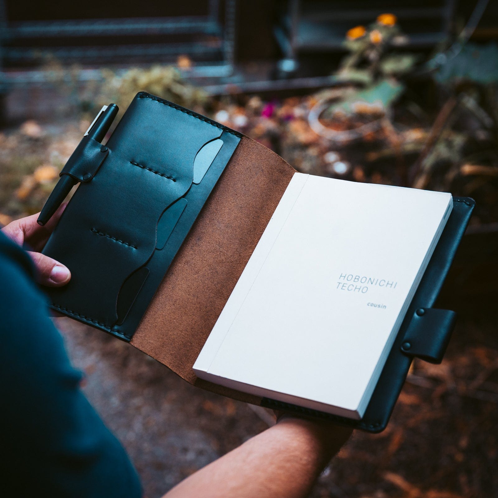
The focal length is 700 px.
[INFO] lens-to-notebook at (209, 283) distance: 65 centimetres
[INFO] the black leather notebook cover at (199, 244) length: 37 centimetres
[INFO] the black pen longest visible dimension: 13 centimetres
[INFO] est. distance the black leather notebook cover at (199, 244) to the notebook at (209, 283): 4 centimetres
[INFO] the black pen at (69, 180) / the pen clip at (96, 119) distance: 7 centimetres
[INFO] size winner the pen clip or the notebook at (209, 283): the notebook
